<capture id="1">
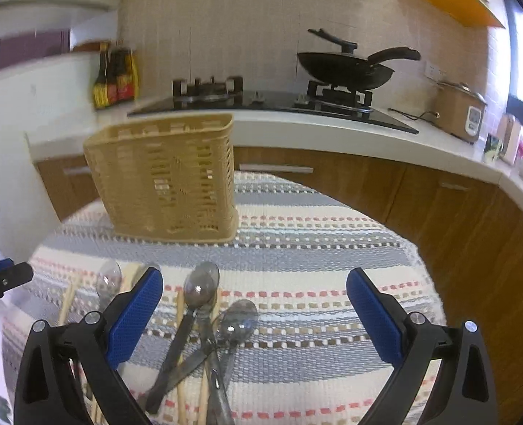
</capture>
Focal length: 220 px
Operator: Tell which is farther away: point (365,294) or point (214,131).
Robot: Point (214,131).
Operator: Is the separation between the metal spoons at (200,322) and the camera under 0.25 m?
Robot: Yes.
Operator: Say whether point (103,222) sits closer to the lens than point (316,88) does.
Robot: Yes.
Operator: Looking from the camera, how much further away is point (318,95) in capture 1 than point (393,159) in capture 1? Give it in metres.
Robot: 0.223 m.
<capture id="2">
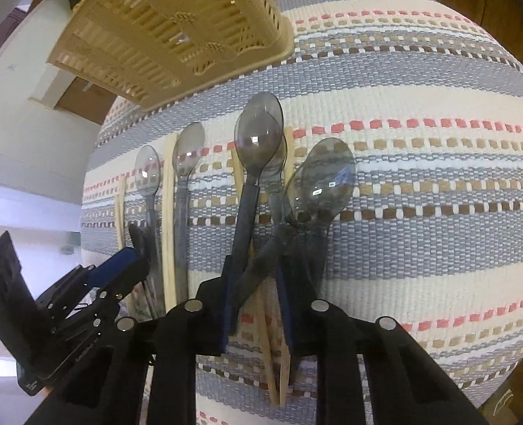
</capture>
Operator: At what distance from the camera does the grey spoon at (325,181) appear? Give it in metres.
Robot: 0.131 m.
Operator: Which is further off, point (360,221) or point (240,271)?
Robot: Point (240,271).
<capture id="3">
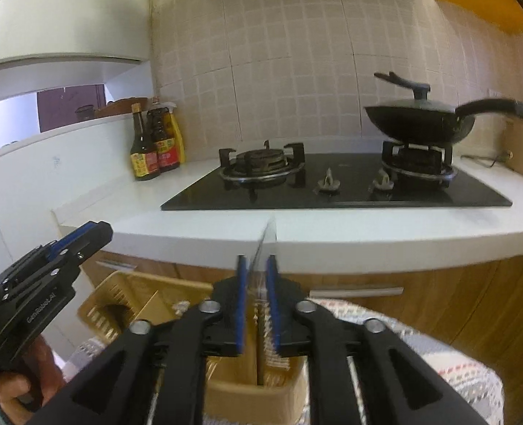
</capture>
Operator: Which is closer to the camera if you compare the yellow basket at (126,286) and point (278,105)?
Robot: The yellow basket at (126,286).
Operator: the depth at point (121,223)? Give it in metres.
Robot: 0.372 m.
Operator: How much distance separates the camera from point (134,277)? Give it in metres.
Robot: 0.179 m.
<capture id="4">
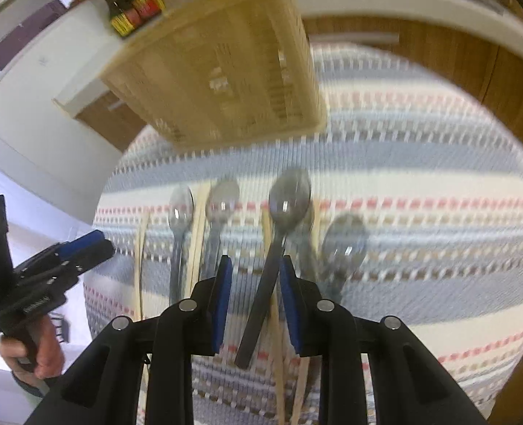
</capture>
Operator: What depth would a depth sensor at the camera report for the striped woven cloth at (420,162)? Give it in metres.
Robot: 0.157 m.
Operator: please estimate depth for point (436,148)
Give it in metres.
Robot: 0.155 m.
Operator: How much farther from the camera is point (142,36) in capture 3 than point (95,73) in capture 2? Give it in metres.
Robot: 0.485 m.
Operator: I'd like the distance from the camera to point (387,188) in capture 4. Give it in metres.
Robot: 0.162 m.
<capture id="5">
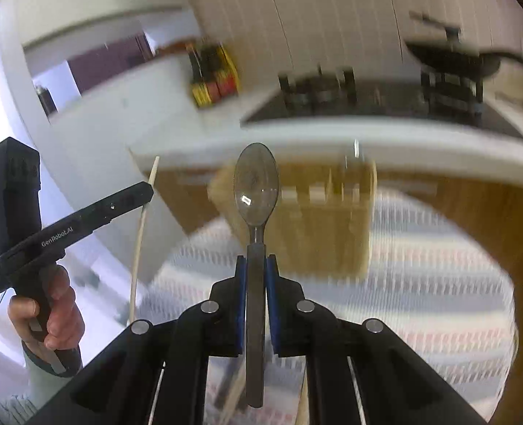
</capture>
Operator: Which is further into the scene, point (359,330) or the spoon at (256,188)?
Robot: The spoon at (256,188).
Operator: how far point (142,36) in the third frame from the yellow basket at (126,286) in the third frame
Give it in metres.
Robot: 0.998 m.
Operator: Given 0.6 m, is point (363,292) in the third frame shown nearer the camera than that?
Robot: Yes.
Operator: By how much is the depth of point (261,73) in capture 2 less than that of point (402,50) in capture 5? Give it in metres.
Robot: 0.377 m.
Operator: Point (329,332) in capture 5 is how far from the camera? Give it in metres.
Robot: 0.067 m.
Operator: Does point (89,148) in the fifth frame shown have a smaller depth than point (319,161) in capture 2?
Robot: No.
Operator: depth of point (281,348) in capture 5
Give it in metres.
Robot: 0.066 m.
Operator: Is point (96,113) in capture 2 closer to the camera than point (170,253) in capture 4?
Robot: No.
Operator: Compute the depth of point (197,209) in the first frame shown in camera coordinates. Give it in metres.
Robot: 0.247 m.
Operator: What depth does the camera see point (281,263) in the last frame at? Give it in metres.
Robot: 0.305 m.
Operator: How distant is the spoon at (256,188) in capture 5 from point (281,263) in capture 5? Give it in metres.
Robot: 0.196 m.
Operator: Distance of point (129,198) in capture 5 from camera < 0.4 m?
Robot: Yes.
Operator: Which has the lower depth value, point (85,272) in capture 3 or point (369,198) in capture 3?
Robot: Point (369,198) in capture 3.
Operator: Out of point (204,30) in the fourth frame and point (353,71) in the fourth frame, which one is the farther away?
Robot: Point (353,71) in the fourth frame.
